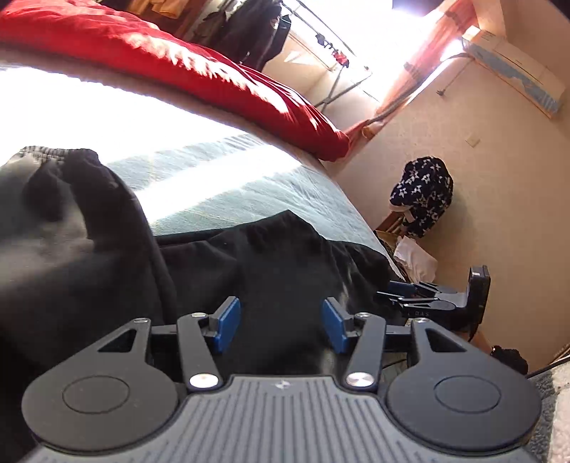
[request] What is the depth value of the spot at 266,363? A rough figure will do. Don't use digits.
[reply] Twenty-one centimetres
[request] Give the depth of the spot at 312,272 relative to the camera. A rough figure will do. Don't use digits.
[reply] Thirty-five centimetres
[request] Out of the spot at 280,93 and the spot at 257,50, which one is the farther away?
[reply] The spot at 257,50
[request] Work out which of the spot at 401,168 and the spot at 183,456 is closer to the camera.
[reply] The spot at 183,456
[request] For this image, determine the depth of the spot at 398,54. A rough figure will do. Don't use digits.
[reply] One hundred eighty centimetres
[request] distance from the spot at 266,363 to the spot at 312,272? A rough figure will do. Don't use digits.
[reply] Sixteen centimetres
